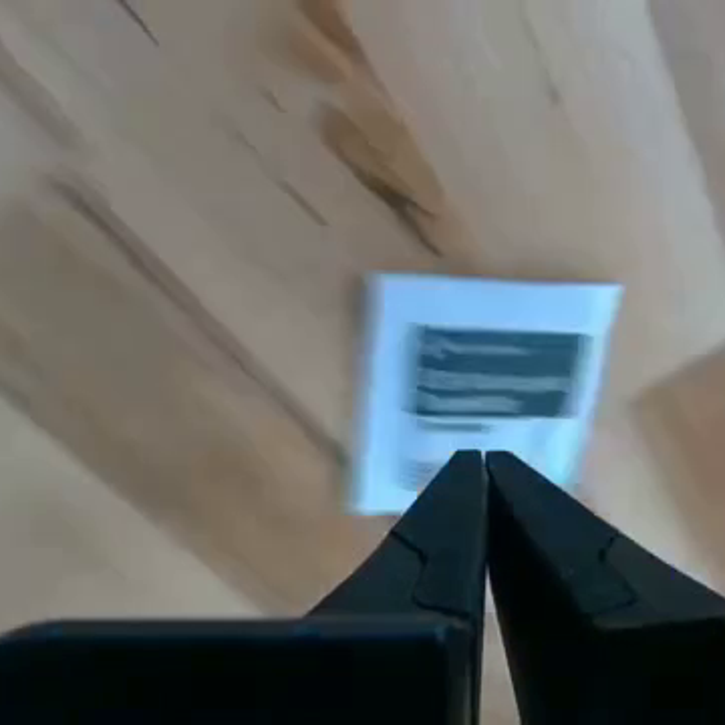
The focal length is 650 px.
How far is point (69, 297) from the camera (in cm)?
11.4
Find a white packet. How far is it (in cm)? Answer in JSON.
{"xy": [482, 365], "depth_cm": 13.5}
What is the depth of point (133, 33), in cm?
9.7
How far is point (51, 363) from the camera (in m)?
0.118
